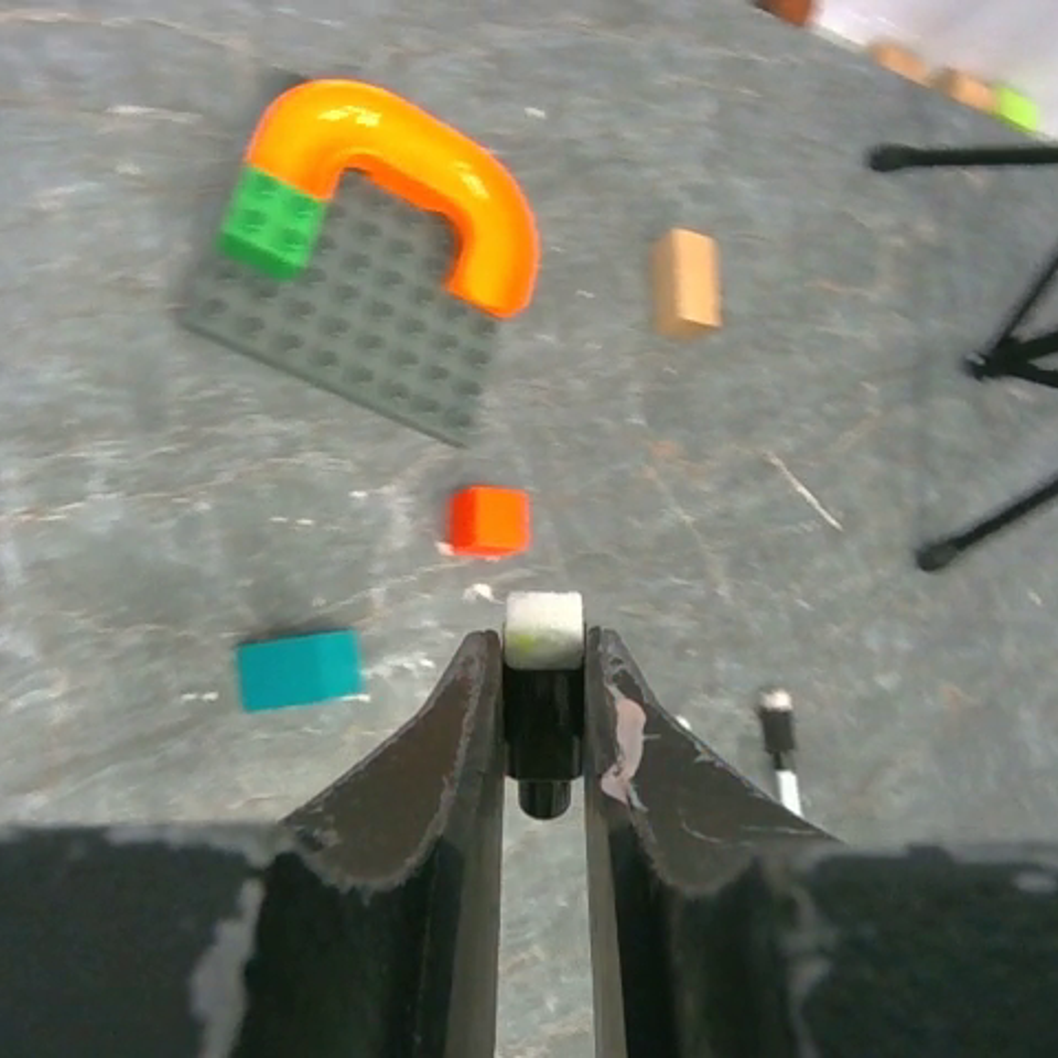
(1) Which way should the camera pan to bring the grey baseplate at column 358, row 325 to the middle of the frame: left or right?
Solution: left
(2) With 12 o'clock as straight ahead, which is closer to the direction of the grey baseplate at column 358, row 325 for a viewer in front of the camera looking back at it: 9 o'clock or 3 o'clock?
Solution: 3 o'clock
